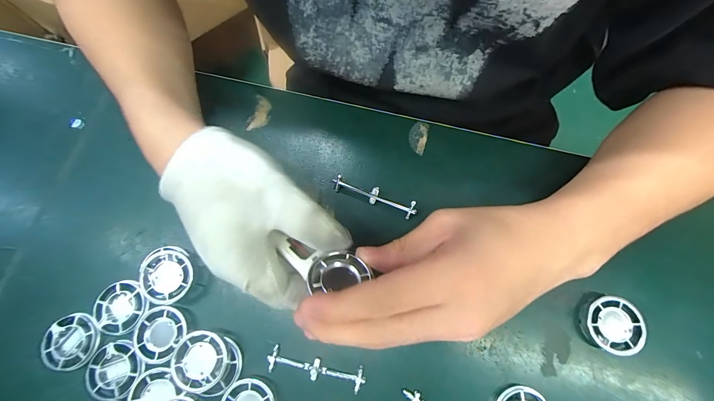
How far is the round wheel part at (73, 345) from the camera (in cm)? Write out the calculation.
Endpoints: (41, 342), (99, 342)
Actual size ≈ 4.3 cm
Size in pixels = 99 - 41 = 58 px
Focal length ≈ 310 px
Distance = focal length · actual size / size in pixels = 310 · 4.3 / 58 = 23.0 cm
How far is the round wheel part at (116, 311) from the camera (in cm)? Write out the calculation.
Endpoints: (121, 280), (120, 335)
Actual size ≈ 4.2 cm
Size in pixels = √((121 - 120)² + (335 - 280)²) = 55 px
Distance = focal length · actual size / size in pixels = 310 · 4.2 / 55 = 23.7 cm
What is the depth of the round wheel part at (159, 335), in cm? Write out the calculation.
Endpoints: (176, 308), (142, 360)
Actual size ≈ 4.5 cm
Size in pixels = √((176 - 142)² + (360 - 308)²) = 62 px
Distance = focal length · actual size / size in pixels = 310 · 4.5 / 62 = 22.5 cm
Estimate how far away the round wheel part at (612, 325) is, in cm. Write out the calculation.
Endpoints: (585, 326), (646, 326)
Actual size ≈ 4.5 cm
Size in pixels = 646 - 585 = 61 px
Distance = focal length · actual size / size in pixels = 310 · 4.5 / 61 = 22.9 cm
